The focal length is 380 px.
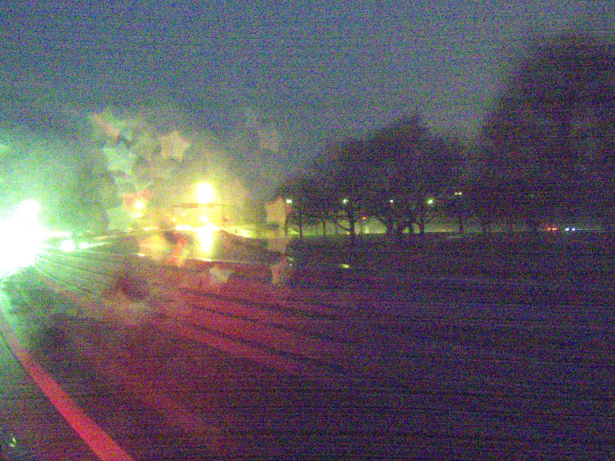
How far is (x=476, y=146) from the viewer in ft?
63.6

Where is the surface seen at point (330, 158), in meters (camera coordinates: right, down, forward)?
(2.55, -7.80, 42.66)

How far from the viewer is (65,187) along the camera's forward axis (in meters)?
67.4

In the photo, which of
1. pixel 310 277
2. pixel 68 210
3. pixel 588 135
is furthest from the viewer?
pixel 68 210

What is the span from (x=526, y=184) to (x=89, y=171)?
80.6m

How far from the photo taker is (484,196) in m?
21.4

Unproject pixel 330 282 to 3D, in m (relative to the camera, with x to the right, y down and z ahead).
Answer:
(0.66, 1.47, 11.14)

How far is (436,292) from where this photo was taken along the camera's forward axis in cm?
930

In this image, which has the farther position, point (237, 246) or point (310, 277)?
point (237, 246)

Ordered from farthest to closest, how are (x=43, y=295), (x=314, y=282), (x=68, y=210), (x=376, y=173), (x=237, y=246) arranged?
(x=68, y=210) > (x=237, y=246) > (x=376, y=173) > (x=314, y=282) > (x=43, y=295)

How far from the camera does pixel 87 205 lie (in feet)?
223

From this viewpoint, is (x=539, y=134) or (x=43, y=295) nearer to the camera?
(x=43, y=295)

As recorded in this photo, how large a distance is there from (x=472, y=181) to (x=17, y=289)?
68.8 feet

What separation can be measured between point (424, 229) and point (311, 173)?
2384 cm

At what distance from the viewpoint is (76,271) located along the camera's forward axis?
240 inches

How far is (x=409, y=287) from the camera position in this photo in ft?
33.2

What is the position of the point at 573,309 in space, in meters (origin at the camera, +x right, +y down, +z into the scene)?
(7.50, 2.18, 11.02)

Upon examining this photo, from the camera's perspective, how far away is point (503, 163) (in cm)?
1907

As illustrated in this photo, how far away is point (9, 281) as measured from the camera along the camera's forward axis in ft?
43.6

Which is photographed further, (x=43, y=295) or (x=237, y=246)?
(x=237, y=246)

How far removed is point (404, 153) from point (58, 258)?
26.6 m

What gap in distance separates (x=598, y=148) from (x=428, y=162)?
14616mm

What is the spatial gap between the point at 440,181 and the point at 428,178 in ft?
7.25
